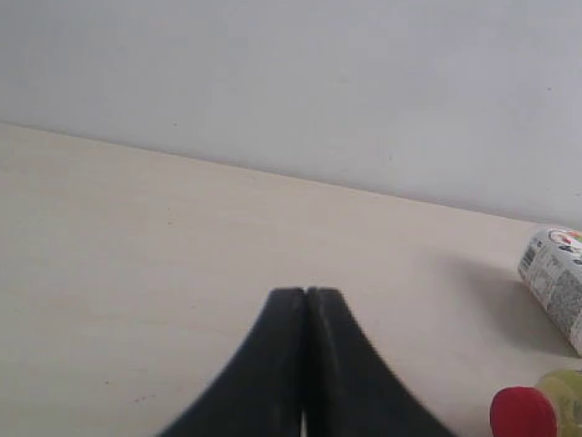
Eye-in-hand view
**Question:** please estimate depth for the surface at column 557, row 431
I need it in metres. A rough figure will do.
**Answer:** 0.36m

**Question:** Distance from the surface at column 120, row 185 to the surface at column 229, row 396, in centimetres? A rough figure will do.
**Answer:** 54cm

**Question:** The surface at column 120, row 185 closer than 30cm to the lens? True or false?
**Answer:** false

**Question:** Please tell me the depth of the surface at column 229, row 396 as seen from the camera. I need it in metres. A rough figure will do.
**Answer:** 0.08m

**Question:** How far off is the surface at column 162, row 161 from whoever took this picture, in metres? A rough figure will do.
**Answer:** 0.67m

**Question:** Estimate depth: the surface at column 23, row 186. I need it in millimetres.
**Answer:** 558mm

